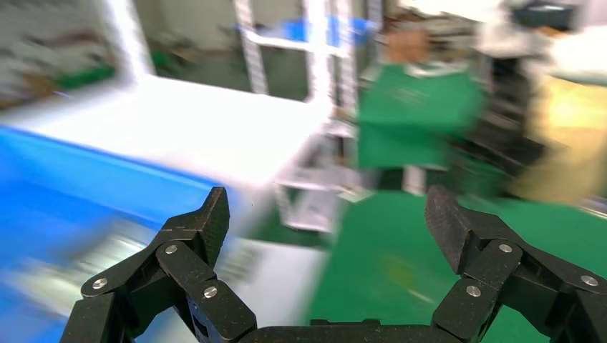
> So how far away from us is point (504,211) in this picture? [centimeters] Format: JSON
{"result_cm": 71.7}
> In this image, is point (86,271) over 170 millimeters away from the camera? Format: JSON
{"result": true}
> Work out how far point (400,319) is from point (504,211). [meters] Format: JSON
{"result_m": 0.393}
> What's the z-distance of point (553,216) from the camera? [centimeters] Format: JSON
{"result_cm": 68.4}
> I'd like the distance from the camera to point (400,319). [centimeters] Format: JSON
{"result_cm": 52.2}
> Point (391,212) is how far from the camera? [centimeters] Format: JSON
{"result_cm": 76.0}
